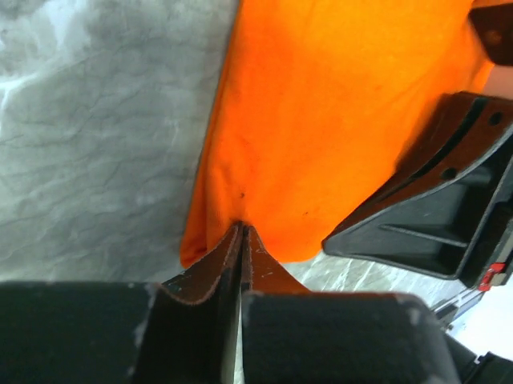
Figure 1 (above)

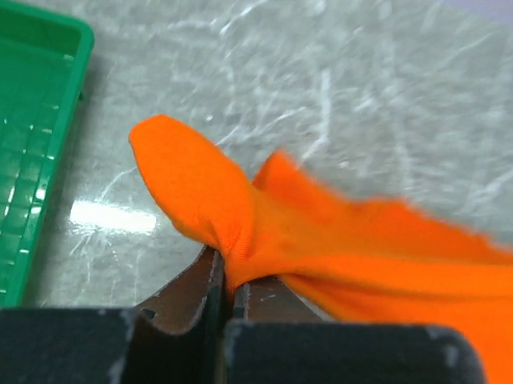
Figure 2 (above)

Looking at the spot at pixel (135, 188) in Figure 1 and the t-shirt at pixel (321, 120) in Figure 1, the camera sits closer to the spot at pixel (135, 188) in Figure 1.
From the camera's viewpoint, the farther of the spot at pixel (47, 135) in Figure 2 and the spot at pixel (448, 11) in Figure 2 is the spot at pixel (448, 11) in Figure 2.
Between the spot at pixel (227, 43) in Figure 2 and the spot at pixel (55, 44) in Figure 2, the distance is 19.3 cm.
